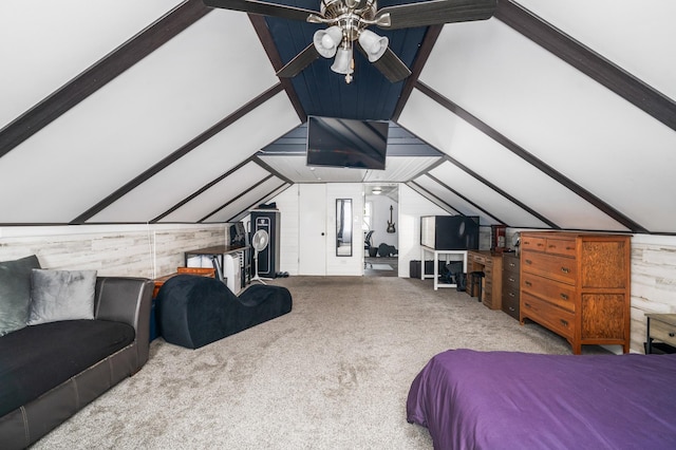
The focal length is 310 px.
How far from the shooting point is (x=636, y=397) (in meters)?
1.42

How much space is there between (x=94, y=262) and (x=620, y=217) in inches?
221

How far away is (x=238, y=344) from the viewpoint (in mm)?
3428

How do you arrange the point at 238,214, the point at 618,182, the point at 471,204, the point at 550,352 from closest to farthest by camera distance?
the point at 618,182
the point at 550,352
the point at 471,204
the point at 238,214

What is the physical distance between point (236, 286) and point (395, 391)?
4.12m

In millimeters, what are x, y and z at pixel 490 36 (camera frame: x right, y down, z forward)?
(1032, -1275, 2070)

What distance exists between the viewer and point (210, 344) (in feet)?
11.3

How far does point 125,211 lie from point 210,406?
8.71ft

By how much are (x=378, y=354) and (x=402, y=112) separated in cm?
295

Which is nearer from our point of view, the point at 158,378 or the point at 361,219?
the point at 158,378

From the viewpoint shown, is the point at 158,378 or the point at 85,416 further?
the point at 158,378

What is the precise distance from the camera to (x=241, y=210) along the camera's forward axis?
7.17 meters

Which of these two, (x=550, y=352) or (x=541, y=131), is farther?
(x=550, y=352)

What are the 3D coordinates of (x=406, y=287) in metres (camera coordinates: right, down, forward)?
(1.42, 1.31, 6.39)

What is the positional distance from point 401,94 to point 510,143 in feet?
4.11

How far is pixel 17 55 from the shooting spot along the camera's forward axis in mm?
1575

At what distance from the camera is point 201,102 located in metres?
2.77

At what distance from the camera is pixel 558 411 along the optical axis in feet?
4.26

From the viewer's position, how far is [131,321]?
2.71 metres

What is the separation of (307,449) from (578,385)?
152 centimetres

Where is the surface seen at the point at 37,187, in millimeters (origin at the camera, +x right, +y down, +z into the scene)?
(-2450, -306, 2496)

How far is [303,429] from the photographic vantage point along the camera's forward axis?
204cm

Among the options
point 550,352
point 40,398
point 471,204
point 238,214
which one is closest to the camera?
point 40,398
